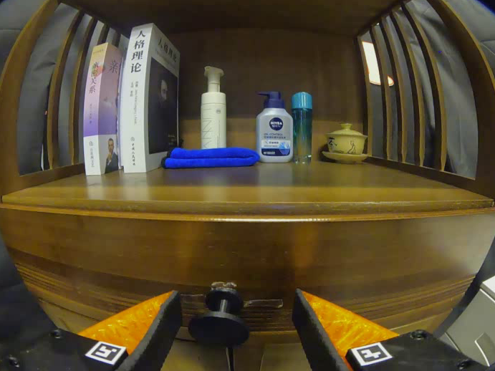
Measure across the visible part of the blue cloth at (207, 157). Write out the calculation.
Physical span ≈ 13.1 cm
Edge pixels: (166, 157), (258, 157)
Apparent span = 258 - 166 = 92 px
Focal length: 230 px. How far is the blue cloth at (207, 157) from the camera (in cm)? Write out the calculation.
Depth = focal length · physical span / apparent span = 230 · 13.1 / 92 = 32.8 cm
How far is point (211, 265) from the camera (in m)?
0.150
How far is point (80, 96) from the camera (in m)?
0.270
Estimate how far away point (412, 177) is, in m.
0.256
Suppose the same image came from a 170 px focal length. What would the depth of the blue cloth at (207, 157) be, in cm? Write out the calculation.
Depth = focal length · physical span / apparent span = 170 · 13.1 / 92 = 24.2 cm
